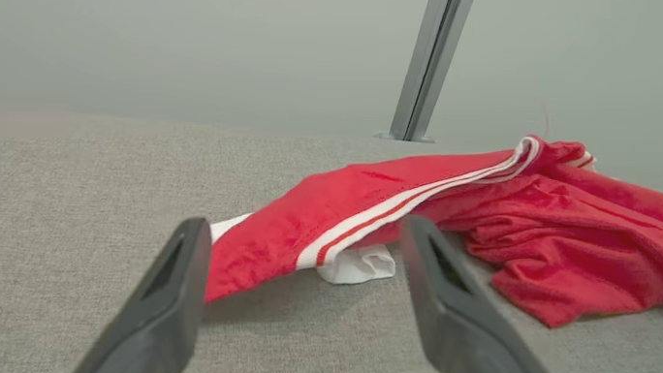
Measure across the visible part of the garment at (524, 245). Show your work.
True span ≈ 9.6 cm
Edge pixels: (518, 306), (537, 137)
Span in the image = √((537 − 518)² + (306 − 137)²) = 170 px
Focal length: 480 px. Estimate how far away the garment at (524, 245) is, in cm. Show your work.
Distance = focal length × true span / span in the image = 480 × 9.6 / 170 = 27.1 cm
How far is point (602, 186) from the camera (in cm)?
30.3
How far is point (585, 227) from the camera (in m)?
0.28
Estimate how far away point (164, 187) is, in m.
0.32
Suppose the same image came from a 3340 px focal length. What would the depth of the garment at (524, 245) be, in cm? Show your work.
Distance = focal length × true span / span in the image = 3340 × 9.6 / 170 = 188.6 cm
